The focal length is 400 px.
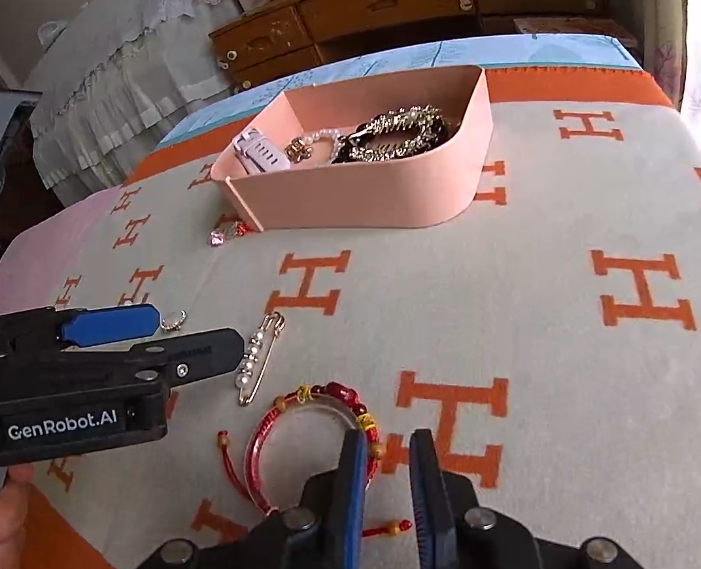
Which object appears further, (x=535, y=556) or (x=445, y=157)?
(x=445, y=157)

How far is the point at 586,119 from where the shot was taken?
0.24 metres

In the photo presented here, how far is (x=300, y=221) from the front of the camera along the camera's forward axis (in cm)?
25.2

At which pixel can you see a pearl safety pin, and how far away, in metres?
(257,358), 0.201 metres

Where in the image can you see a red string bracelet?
(313, 410)

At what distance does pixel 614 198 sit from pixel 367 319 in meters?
0.15

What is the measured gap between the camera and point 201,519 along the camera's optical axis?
0.15 meters

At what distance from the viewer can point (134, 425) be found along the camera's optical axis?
0.328 ft

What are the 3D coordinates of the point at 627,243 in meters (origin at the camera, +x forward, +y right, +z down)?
(0.163, 0.135, -0.025)

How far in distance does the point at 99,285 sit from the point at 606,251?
0.42 m

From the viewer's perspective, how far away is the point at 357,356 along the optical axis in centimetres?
18.1

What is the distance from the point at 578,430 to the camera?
0.403ft

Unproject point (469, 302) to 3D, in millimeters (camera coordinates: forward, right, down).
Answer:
(177, 54, 8)

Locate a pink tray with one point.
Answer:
(359, 201)

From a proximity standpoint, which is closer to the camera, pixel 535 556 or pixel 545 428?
pixel 535 556

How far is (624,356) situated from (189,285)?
26.7cm

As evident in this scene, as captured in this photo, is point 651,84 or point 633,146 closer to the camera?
point 633,146

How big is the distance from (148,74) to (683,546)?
64.88 inches

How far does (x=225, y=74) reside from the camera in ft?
4.24

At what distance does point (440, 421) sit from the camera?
14.7cm
